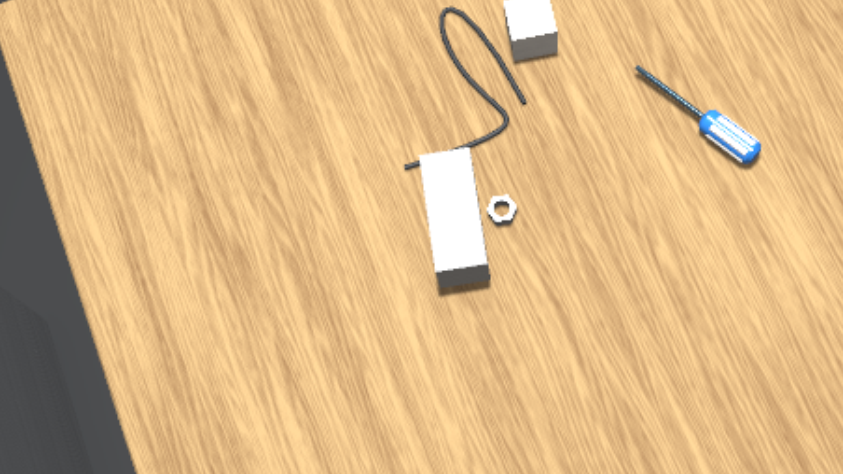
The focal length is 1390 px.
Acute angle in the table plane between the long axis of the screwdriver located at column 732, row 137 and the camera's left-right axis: 43 deg
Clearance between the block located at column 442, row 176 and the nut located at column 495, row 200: 5 millimetres
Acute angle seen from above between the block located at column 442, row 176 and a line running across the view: 83 deg
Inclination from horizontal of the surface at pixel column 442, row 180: 0 deg
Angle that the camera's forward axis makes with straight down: 20 deg
